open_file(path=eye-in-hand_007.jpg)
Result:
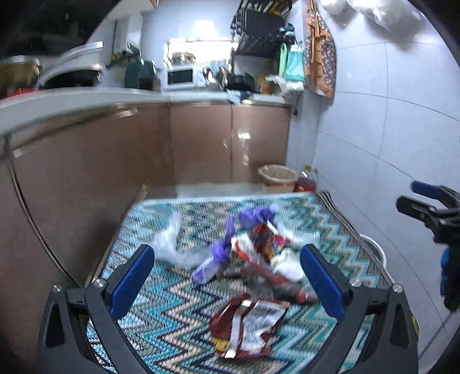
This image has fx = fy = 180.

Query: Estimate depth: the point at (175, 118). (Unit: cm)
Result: Roughly 115 cm
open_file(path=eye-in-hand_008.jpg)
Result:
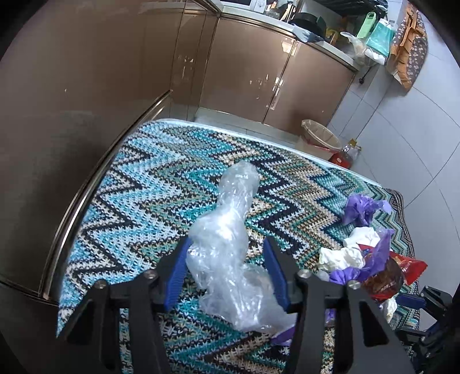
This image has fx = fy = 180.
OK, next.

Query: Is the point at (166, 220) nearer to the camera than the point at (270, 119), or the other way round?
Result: The point at (166, 220)
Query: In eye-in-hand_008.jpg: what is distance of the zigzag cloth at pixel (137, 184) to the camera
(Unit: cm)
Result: Roughly 17 cm
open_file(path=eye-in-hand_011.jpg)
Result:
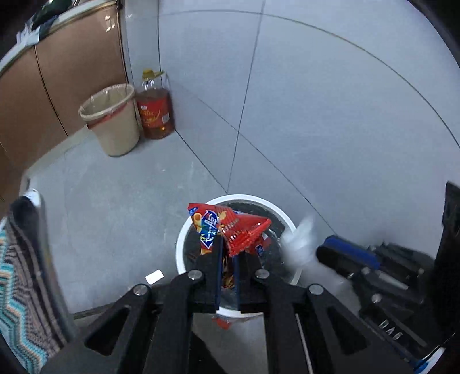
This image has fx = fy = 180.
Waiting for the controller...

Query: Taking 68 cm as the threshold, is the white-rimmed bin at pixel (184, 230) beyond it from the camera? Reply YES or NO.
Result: NO
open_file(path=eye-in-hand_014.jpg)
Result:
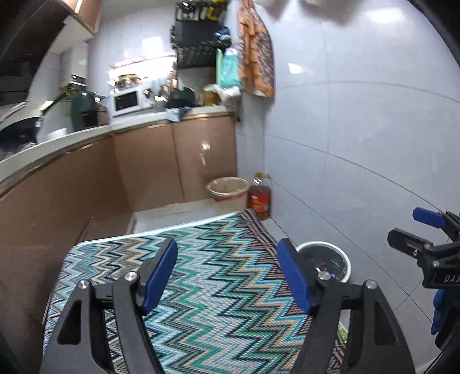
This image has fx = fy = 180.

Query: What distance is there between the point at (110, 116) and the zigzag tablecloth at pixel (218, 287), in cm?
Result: Roughly 183 cm
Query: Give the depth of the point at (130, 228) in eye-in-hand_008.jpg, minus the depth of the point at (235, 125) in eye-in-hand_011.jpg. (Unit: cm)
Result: -29 cm
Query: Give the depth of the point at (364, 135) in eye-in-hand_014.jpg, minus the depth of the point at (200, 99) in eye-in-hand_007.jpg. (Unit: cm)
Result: -66 cm
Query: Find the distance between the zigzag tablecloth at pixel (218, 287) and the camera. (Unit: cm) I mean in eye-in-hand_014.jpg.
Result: Roughly 31 cm
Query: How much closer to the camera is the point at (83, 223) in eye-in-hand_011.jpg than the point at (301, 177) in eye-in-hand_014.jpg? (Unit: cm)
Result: 33 cm
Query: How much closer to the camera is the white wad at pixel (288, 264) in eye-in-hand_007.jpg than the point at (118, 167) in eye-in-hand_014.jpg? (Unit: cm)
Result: 84 cm
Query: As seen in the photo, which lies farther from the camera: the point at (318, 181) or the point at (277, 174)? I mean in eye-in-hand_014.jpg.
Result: The point at (277, 174)
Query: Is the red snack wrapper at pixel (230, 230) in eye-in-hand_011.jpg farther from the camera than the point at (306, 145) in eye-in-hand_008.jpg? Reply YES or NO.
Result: NO
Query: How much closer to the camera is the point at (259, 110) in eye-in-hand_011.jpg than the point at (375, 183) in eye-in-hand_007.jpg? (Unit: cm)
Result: 29 cm
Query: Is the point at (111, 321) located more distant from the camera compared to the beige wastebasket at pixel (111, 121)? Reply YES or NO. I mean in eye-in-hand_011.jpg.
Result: NO
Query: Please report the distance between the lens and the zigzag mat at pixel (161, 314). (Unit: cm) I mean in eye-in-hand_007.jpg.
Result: Roughly 21 cm
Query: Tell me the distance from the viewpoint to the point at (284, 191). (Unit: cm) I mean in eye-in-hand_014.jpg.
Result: Roughly 106 cm
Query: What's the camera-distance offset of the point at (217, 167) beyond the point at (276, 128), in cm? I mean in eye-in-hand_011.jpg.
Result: Roughly 34 cm
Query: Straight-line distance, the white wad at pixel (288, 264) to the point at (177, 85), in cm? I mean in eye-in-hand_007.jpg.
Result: Roughly 179 cm
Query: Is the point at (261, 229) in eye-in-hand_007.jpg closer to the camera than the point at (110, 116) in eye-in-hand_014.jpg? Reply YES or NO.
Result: YES
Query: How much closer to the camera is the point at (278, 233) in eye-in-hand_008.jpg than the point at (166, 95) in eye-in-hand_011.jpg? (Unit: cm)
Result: 50 cm
